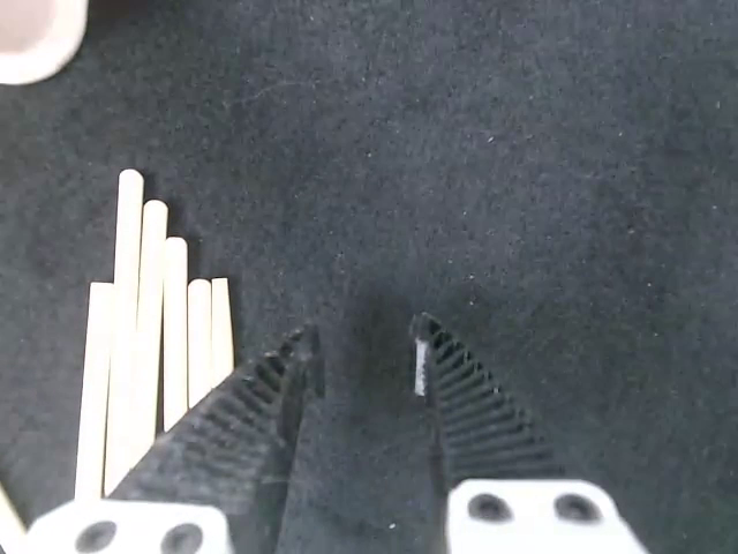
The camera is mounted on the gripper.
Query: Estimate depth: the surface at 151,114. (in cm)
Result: 14.3 centimetres
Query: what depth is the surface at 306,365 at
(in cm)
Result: 11.7 centimetres
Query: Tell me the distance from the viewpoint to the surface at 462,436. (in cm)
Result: 9.3 centimetres
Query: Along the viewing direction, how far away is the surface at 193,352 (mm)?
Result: 141 millimetres
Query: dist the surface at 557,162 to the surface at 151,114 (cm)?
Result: 11.4 centimetres
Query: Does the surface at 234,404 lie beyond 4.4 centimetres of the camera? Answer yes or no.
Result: yes
